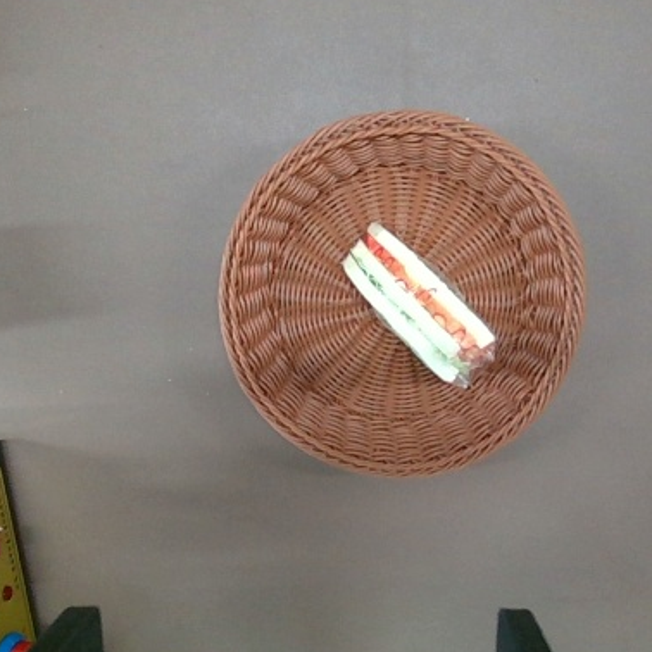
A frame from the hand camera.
> To aim straight at the sandwich, how far up or down in the gripper frame should the gripper travel, in cm?
Up 7.1 centimeters.
> does the basket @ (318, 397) fall within 100 centimeters of gripper tips
Yep.
> How much further along its pointing direction must the tool tip go to reach the level of the sandwich, in cm?
35.0 centimeters.
> Say whether the arm needs to shift left or right to align with the sandwich.
Right.
